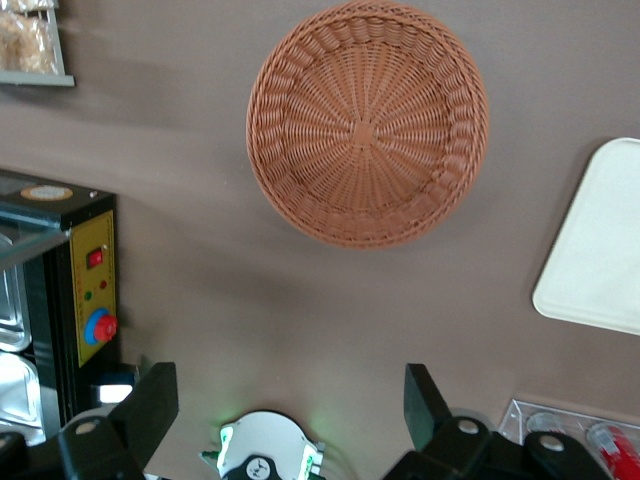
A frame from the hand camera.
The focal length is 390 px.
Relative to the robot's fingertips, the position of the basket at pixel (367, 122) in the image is higher.
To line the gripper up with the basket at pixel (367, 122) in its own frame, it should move 7cm right and 15cm up.
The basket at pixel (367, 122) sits 41cm from the gripper's fingertips.
